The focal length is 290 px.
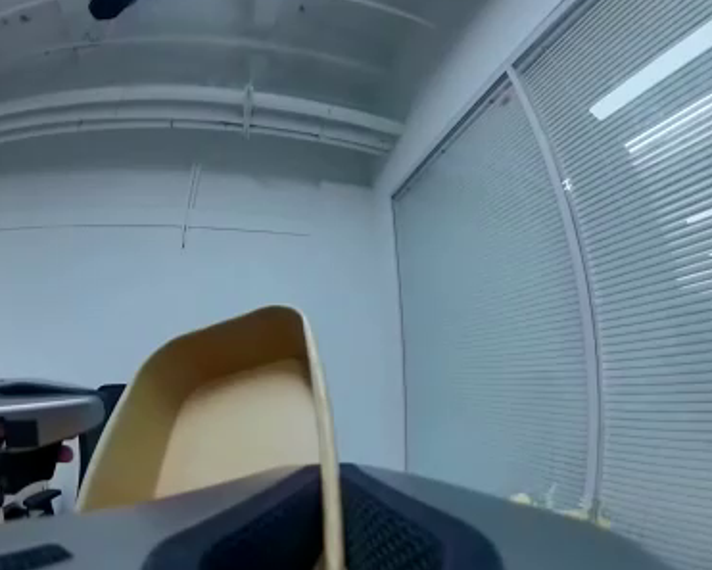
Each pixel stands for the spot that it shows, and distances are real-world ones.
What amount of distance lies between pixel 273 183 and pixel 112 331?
4.748 feet

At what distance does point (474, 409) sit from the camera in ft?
3.72

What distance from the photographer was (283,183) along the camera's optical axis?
79.05 inches

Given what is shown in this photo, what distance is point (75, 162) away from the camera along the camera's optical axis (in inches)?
59.66

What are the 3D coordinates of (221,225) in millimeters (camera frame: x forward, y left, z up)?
(1765, 866, 405)

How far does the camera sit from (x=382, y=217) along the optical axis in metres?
2.05

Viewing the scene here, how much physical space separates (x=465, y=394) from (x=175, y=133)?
99.94 inches

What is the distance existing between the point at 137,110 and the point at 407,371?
2266 millimetres

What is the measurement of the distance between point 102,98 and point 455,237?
6.861ft

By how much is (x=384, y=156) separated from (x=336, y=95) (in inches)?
28.79

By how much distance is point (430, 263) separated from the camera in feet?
5.03

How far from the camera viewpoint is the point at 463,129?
1315 mm

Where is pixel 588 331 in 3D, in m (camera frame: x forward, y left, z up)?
(0.736, -0.685, -0.116)

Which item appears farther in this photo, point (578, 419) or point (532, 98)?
point (532, 98)

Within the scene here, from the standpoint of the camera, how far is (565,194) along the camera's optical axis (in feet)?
2.75

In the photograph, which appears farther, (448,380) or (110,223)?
(110,223)

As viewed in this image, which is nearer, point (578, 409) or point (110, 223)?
point (578, 409)

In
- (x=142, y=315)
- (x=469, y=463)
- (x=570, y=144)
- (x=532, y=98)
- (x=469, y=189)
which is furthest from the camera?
(x=142, y=315)

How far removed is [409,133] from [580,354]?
1552 mm

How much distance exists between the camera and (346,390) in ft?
5.60

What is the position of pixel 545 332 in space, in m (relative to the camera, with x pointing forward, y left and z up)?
(0.886, -0.640, -0.146)

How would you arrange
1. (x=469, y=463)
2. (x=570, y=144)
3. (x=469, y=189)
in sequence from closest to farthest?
(x=570, y=144) → (x=469, y=463) → (x=469, y=189)

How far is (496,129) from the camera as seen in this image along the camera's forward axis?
1.13m
